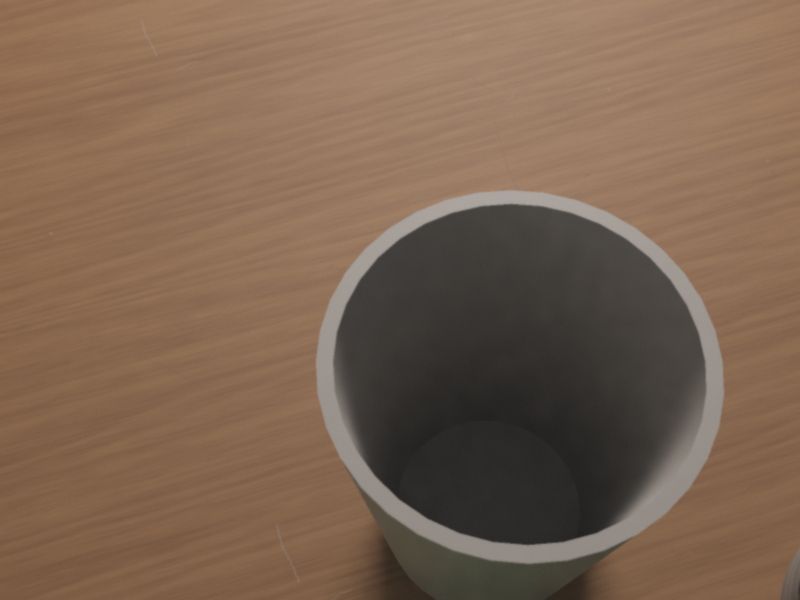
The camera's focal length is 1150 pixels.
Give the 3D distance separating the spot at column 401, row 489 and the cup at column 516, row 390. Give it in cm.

3.7

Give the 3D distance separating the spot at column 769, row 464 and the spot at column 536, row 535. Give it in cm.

6.3

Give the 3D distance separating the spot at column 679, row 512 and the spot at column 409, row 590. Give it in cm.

6.9

